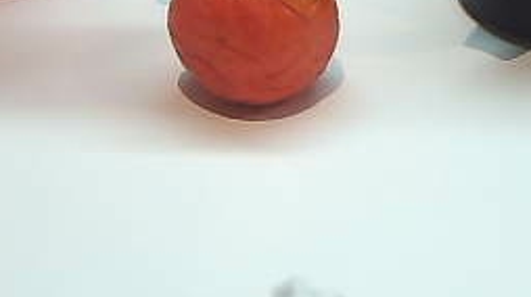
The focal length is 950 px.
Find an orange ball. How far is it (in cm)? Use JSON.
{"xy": [254, 13], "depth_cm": 38.4}
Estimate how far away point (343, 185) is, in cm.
37.2
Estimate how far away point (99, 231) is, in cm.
35.0
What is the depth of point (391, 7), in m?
0.505
